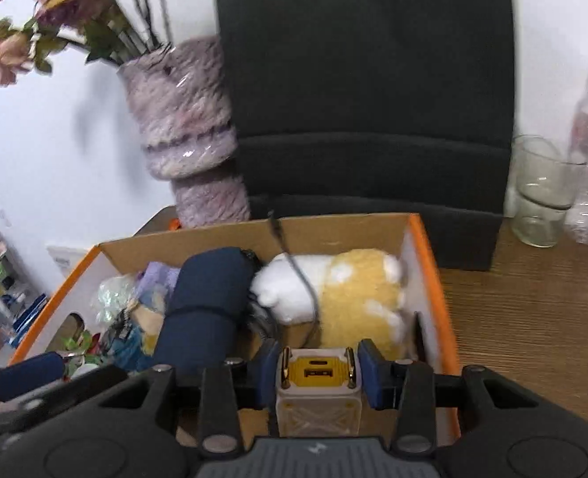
Looking through the camera, the yellow charger at 318,386 is about 12 centimetres away.
The point at 82,307 sits 27 centimetres from the camera.
The distance from the camera to the point at 390,71 is 22 centimetres.
